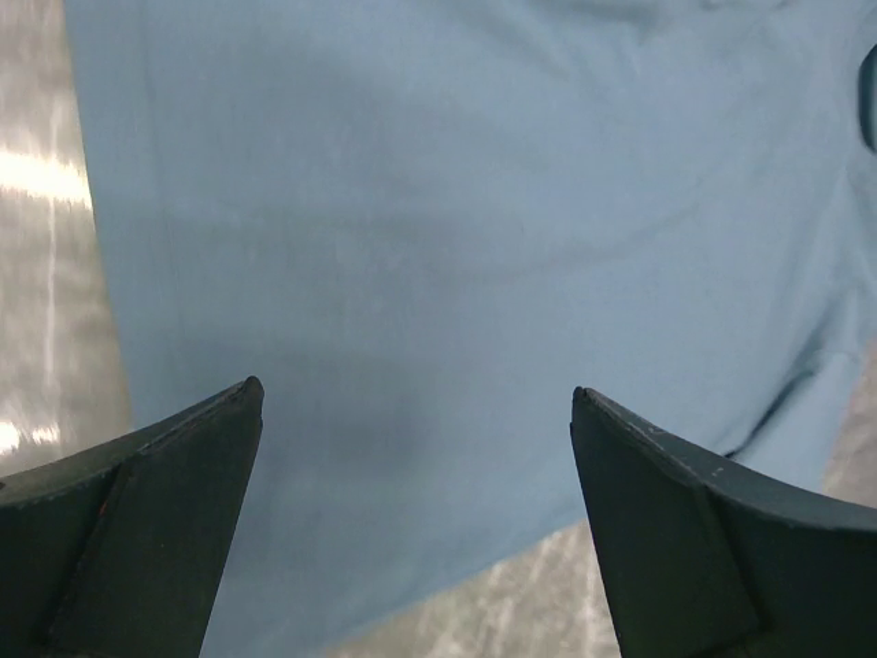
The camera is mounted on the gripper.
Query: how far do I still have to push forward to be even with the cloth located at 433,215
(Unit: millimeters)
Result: I'd say 121 millimeters.
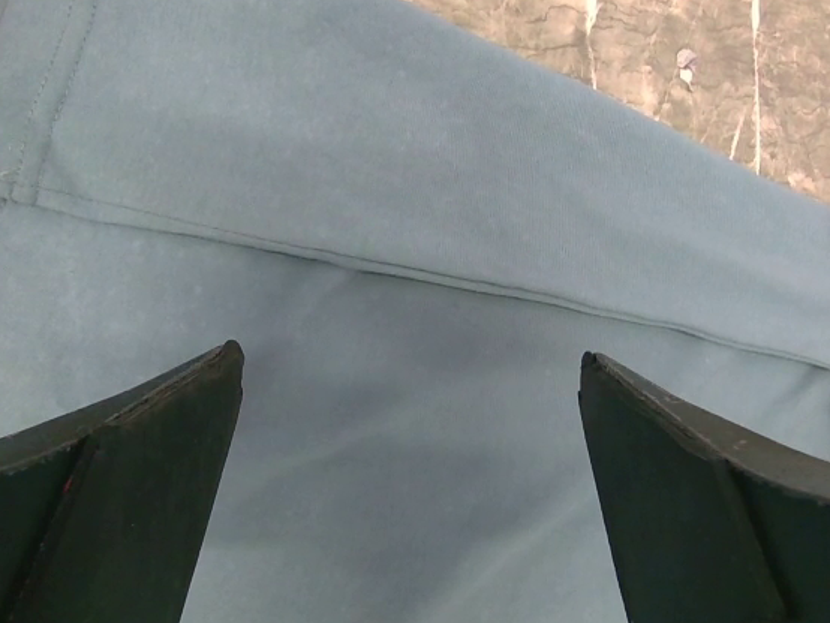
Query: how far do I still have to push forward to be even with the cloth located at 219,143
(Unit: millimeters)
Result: I'd say 91 millimeters.
